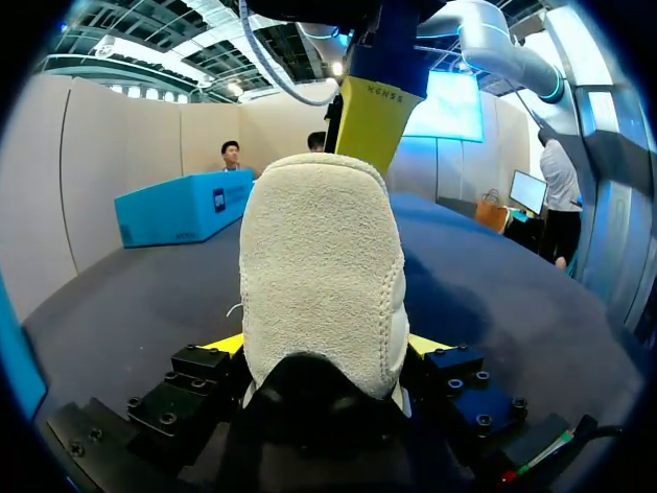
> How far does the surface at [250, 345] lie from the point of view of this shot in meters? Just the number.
0.08
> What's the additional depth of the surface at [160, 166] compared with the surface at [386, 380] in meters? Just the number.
1.62
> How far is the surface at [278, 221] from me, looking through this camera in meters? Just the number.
0.08
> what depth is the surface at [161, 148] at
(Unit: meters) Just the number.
1.63
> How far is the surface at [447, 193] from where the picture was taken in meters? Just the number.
1.94
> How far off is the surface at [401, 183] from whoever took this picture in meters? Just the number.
2.09
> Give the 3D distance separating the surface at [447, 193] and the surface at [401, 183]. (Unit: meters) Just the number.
0.49
